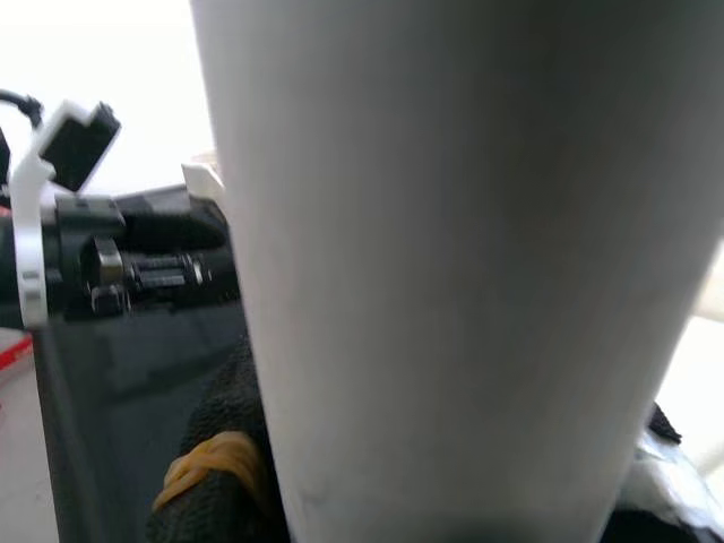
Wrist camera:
**Question:** how about the point at <236, 471>, is it farther than 4 centimetres from the camera
(yes/no)
**Answer:** Yes

**Question:** Could you estimate how far the point at <173, 381> is from the camera (cm)? No need to be exact.
**Answer:** That's 27 centimetres.

**Question:** Next: the point at <632, 175> or the point at <69, 221>, which is closer to the camera?
**Answer:** Should be the point at <632, 175>.

**Question:** Is the point at <251, 430> at less than 3.2 centimetres from the camera? (yes/no)
**Answer:** No

**Question:** Tell me how far into the scene the point at <527, 364> sits, measured from the camera. (in cm) No need to be exact.
**Answer:** Maybe 5 centimetres.

**Question:** what is distance of the point at <434, 483> to the camera
(in cm) No need to be exact.
**Answer:** 6 centimetres or so.

